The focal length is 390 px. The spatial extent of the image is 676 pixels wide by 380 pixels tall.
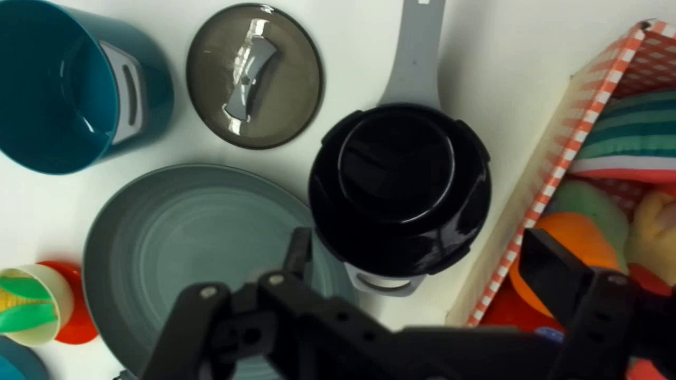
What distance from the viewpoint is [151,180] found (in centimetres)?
32.1

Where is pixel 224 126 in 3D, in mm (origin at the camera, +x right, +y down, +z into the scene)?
(-97, -55, 326)

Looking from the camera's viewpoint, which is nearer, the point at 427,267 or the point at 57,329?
the point at 427,267

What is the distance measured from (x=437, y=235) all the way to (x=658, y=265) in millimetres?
146

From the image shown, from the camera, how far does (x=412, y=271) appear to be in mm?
258

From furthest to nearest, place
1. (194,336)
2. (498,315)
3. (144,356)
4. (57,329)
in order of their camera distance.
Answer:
(144,356), (57,329), (498,315), (194,336)

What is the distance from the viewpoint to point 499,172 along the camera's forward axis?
0.311 meters

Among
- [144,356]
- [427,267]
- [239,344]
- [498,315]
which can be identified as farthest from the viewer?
[144,356]

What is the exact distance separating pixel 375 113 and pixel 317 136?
94mm

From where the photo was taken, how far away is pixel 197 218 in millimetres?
356

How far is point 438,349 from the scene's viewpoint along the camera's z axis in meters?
0.088

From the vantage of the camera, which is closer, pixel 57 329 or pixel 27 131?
pixel 27 131

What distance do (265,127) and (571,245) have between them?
0.763ft

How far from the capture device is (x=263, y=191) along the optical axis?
1.074ft

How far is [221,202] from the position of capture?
34.6 cm

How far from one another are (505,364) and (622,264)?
0.199m

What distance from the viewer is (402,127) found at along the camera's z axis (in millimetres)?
299

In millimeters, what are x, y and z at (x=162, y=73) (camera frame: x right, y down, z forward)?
(-140, -94, 306)

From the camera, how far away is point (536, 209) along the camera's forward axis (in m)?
0.216

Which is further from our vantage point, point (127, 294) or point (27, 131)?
point (127, 294)

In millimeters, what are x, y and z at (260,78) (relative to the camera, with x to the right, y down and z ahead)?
(-62, -89, 305)

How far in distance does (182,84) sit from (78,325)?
0.267m

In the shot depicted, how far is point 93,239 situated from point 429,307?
0.305 m
